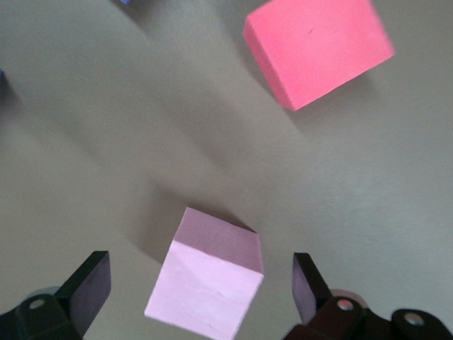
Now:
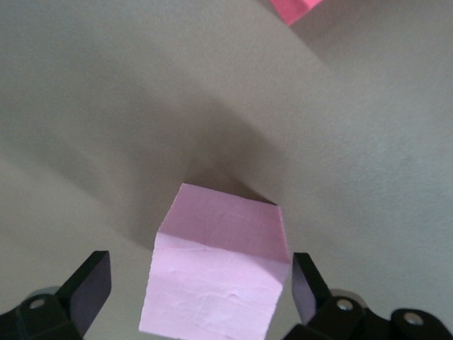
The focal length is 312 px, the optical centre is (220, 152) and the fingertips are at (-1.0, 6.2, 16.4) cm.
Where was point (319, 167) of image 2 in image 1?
[291, 208]
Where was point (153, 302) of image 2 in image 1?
[159, 293]
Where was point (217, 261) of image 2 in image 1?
[212, 266]
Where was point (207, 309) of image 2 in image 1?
[199, 302]
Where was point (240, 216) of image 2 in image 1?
[229, 237]
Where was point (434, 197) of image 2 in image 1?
[372, 241]
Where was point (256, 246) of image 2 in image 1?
[240, 259]
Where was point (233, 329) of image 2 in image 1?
[215, 321]
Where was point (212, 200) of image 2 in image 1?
[209, 222]
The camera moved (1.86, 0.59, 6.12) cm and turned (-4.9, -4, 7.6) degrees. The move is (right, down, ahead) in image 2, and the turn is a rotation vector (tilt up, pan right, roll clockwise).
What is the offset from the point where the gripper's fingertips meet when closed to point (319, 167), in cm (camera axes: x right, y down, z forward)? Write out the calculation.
Match in image 1: (291, 208)
Lens distortion: small
With the camera's turn undone = (291, 208) rotated by (4.9, 4, -7.6) degrees = (319, 170)
Shift in y = 170 - 167 = 3 px, too small to triangulate
Estimated depth: about 18.6 cm
Right of the camera = (x - centre x) * depth / focal length = (319 - 220) * 18.6 / 312 = 5.9 cm
Down from the camera = (y - centre y) * depth / focal length = (167 - 152) * 18.6 / 312 = 0.9 cm
From the fingertips = (right, down, depth) - fingertips = (5.9, 0.9, 18.6) - (-1.0, 6.2, 16.4) = (6.9, -5.3, 2.2) cm
If I closed now, would that point be between the fingertips? no
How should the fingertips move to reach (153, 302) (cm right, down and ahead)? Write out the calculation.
Match in image 1: (159, 293)
Lens distortion: small
With the camera's turn undone = (159, 293) rotated by (4.9, 4, -7.6) degrees = (200, 266)
Shift in x = 200 - 153 = 47 px
Pixels from centre = 200 - 220 = -20 px
Depth = (focal length * move right - pixels from centre * move ahead) / shift = (312 * 1.86 - (-20) * 6.12) / 47 = (580.32 - (-122.4)) / 47 = 702.72 / 47 = 15.0 cm
Right of the camera = (x - centre x) * depth / focal length = (153 - 220) * 15.0 / 312 = -3.2 cm
Down from the camera = (y - centre y) * depth / focal length = (302 - 152) * 15.0 / 312 = 7.2 cm
From the fingertips = (right, down, depth) - fingertips = (-3.2, 7.2, 15.0) - (-1.0, 6.2, 16.4) = (-2.2, 1.0, -1.4) cm
If I closed now, would that point be between the fingertips? maybe
